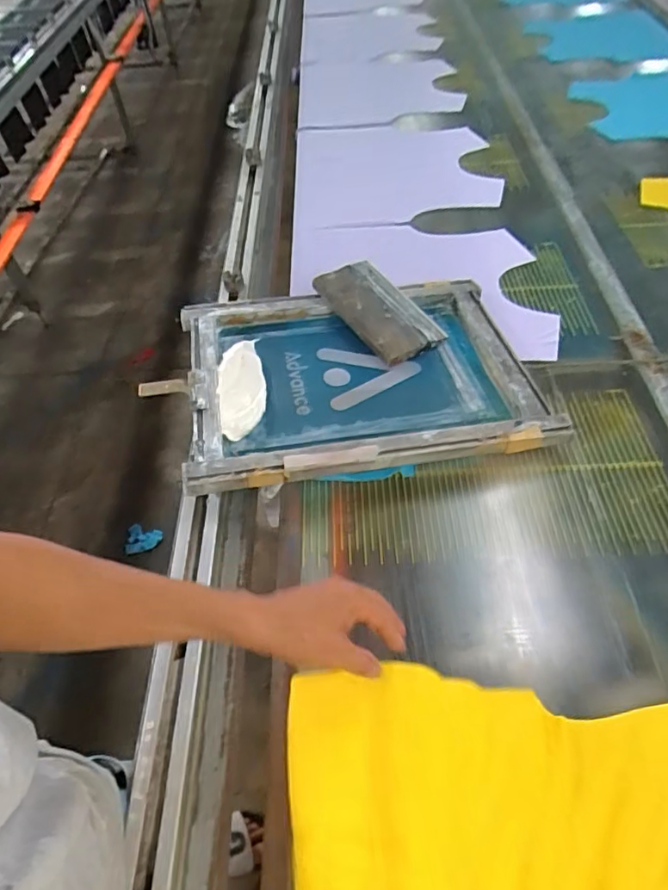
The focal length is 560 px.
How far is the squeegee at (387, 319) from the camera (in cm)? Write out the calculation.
Edges: (334, 270), (420, 353)
True span ~ 20.6 cm
Apparent span = sqrt((420 - 334)**2 + (353 - 270)**2) = 120 px
Distance from the camera = focal length * true span / apparent span = 560 * 20.6 / 120 = 96.1 cm
